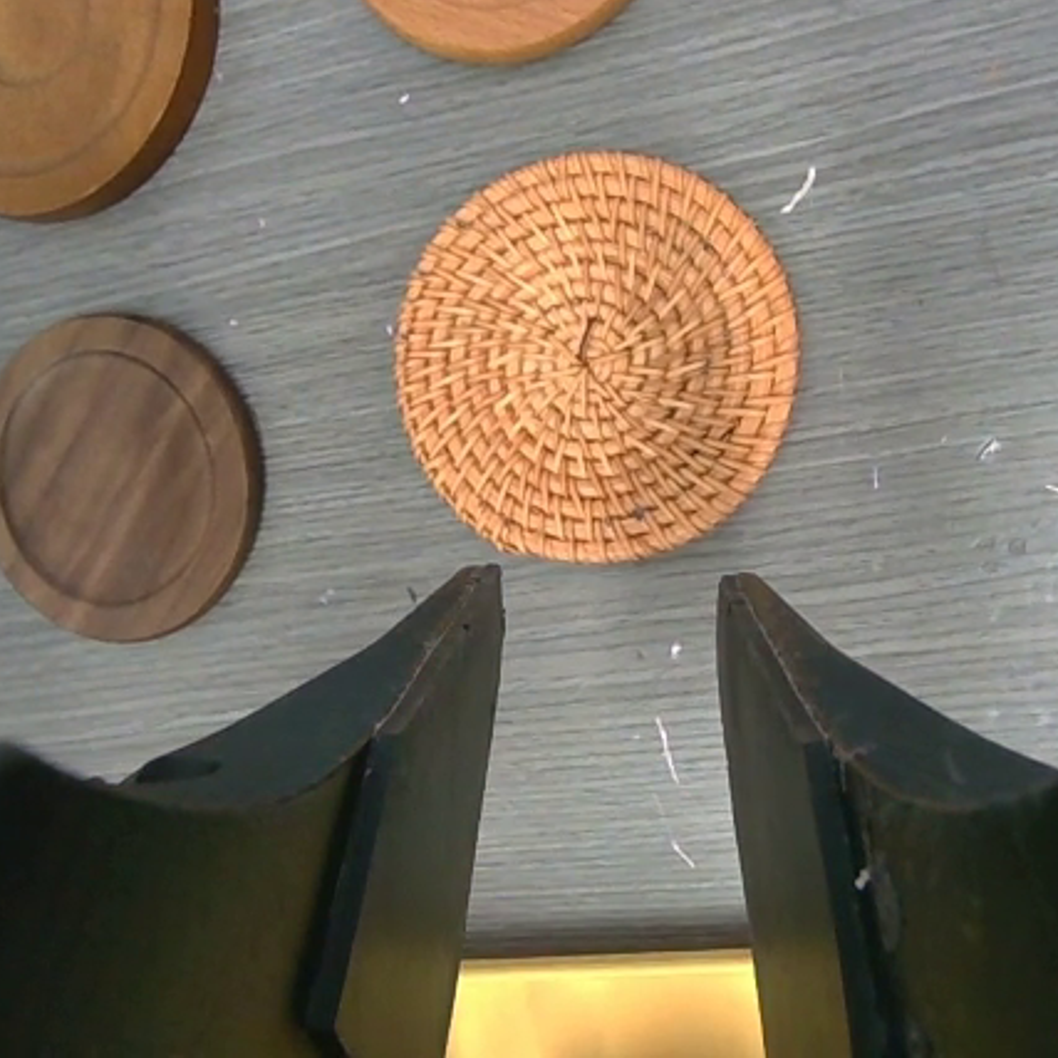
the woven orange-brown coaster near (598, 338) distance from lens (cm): 23
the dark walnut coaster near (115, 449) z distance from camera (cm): 26
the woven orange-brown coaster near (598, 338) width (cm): 10
